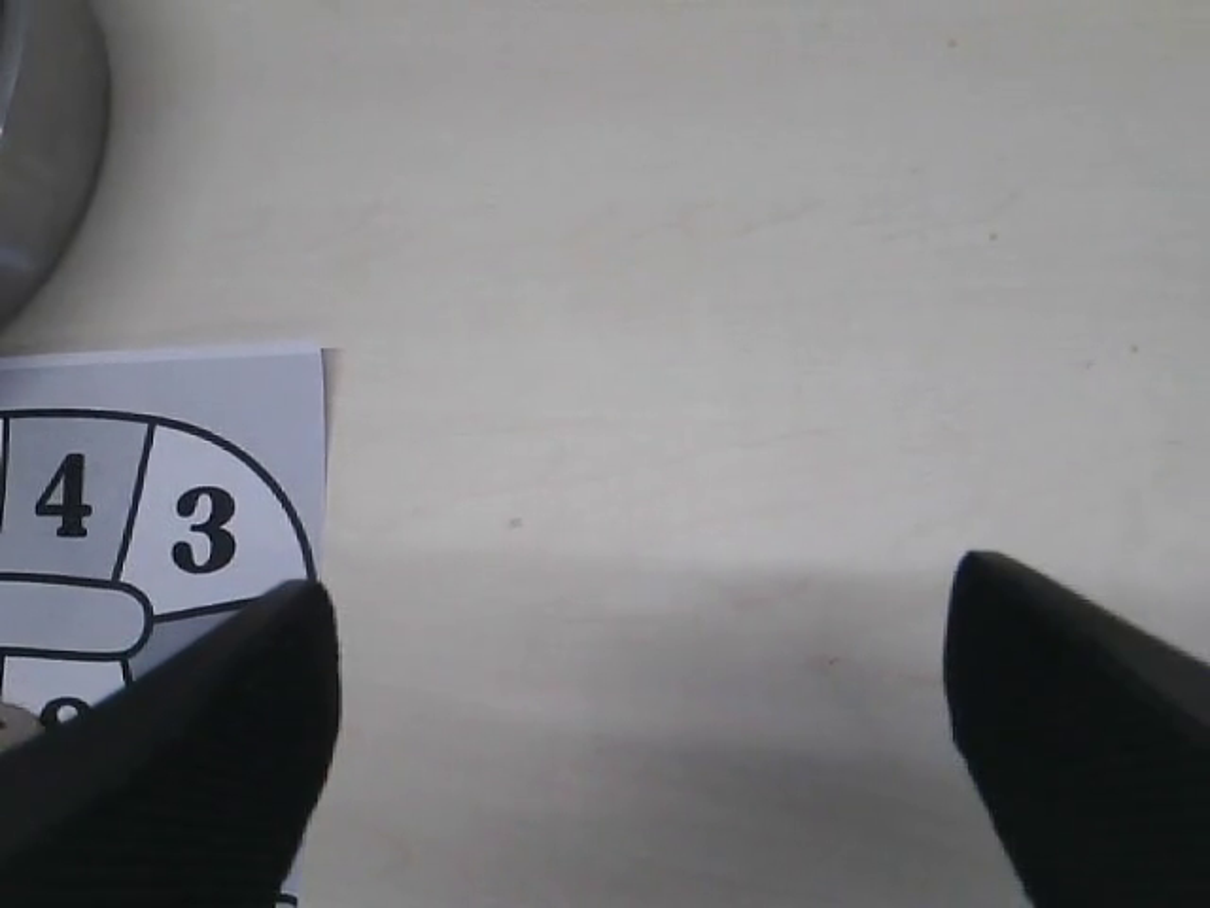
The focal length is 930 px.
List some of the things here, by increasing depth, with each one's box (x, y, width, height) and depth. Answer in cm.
gray metal bowl: [0, 0, 110, 322], 24.4 cm
white paper with numbers: [0, 346, 325, 377], 25.7 cm

